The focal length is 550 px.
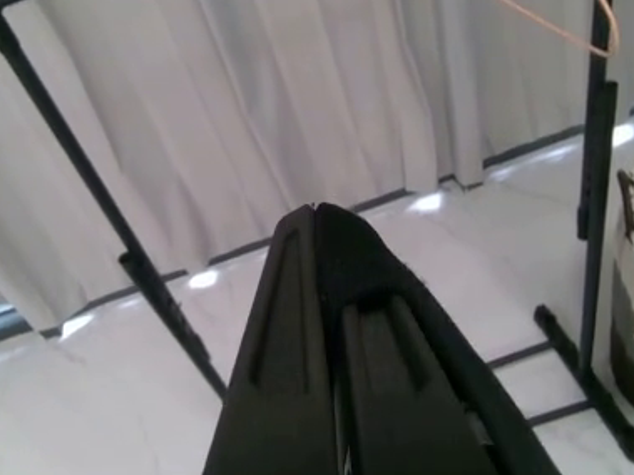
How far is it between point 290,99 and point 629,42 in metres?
1.028

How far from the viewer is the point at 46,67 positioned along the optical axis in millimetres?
1325

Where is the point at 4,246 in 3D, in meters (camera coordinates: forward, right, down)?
(1.582, -0.963, 0.030)

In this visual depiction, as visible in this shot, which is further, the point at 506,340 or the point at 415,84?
the point at 415,84

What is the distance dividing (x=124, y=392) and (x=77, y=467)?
0.233 meters

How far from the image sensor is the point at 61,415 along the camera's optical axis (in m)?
1.531

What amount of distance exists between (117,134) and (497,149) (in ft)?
3.968

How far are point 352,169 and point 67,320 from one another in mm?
1097

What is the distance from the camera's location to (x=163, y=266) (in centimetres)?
178.3

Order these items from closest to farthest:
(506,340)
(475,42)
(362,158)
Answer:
(506,340) → (475,42) → (362,158)

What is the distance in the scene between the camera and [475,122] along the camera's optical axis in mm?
1649

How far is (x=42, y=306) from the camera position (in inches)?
67.63

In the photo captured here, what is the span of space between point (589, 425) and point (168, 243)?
1254mm

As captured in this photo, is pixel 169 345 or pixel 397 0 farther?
pixel 169 345

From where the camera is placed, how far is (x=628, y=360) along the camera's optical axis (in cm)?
111.2

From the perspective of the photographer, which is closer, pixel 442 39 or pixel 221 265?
pixel 442 39

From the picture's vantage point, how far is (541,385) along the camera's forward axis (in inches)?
49.94

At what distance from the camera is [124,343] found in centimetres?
167.7

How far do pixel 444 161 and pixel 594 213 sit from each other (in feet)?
2.923

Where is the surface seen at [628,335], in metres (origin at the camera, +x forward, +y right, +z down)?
(1.073, 0.592, 0.188)

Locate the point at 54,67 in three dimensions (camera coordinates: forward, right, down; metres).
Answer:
(1.340, -0.677, -0.438)

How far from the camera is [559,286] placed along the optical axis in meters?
1.460

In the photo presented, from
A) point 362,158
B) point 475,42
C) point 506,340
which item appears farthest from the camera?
point 362,158
